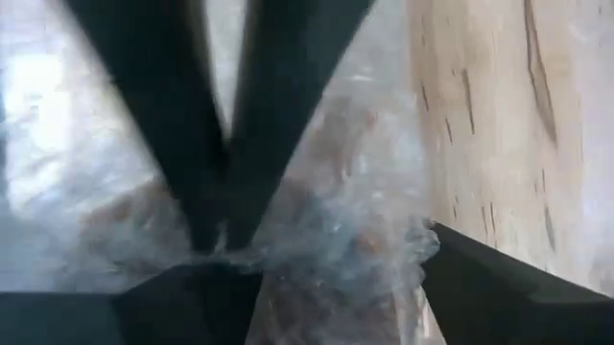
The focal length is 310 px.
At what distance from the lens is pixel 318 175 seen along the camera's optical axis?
6.28 inches

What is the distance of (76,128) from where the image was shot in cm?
17.2

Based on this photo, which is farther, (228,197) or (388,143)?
(388,143)

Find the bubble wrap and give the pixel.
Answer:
[288, 243]

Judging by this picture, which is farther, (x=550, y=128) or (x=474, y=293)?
(x=550, y=128)

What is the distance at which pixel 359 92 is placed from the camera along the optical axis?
0.561 ft

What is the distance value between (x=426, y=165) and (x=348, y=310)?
87 millimetres

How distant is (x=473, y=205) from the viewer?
0.17 m

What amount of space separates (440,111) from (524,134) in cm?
4.8

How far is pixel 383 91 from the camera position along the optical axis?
171 mm

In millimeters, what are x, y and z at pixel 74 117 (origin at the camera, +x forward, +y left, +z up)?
(172, 130, 32)

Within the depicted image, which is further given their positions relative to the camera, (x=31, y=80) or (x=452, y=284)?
(x=31, y=80)

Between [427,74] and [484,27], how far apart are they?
0.04m

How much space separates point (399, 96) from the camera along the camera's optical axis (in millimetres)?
171

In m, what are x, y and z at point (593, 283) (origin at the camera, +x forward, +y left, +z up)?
(0.169, -0.156, -0.060)

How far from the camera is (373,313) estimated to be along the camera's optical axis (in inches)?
6.13

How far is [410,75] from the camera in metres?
0.17

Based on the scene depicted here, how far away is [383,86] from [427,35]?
0.04 m
